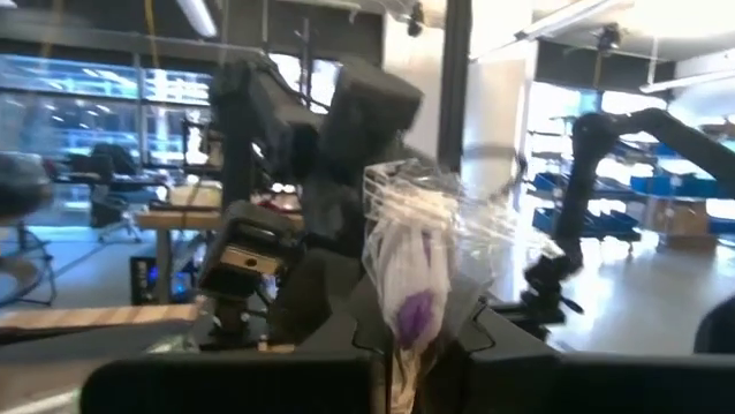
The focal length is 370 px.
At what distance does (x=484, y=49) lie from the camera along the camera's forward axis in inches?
159.47

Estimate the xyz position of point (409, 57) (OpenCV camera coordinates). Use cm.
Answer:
(48.1, -171.7, 429.0)

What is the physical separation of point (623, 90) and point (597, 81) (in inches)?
15.49

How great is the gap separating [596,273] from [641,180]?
5.411 feet

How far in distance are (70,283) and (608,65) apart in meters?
6.029

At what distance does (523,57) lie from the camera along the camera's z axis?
4.104 meters

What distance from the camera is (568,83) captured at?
4.612m

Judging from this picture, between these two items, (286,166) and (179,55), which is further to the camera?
(179,55)

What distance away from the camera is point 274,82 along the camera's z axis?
0.424 meters

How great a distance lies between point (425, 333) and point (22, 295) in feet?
11.268

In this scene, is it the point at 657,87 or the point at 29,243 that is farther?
the point at 657,87

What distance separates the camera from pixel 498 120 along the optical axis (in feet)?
14.019

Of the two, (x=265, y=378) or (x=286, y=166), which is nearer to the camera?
(x=265, y=378)

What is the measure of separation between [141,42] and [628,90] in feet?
18.842

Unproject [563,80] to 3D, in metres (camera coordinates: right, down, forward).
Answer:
(2.437, -1.572, 4.602)

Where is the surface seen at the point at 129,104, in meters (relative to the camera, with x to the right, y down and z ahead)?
(-2.531, -1.089, 3.959)

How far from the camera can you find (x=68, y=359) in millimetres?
439

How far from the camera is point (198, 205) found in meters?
1.919

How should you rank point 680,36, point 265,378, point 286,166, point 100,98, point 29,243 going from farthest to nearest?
point 680,36
point 100,98
point 29,243
point 286,166
point 265,378

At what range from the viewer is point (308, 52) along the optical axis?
228.7 cm

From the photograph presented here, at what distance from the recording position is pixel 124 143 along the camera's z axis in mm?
4003

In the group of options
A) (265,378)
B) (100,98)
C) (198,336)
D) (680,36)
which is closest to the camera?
(265,378)

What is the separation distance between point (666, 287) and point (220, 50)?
5.276 metres
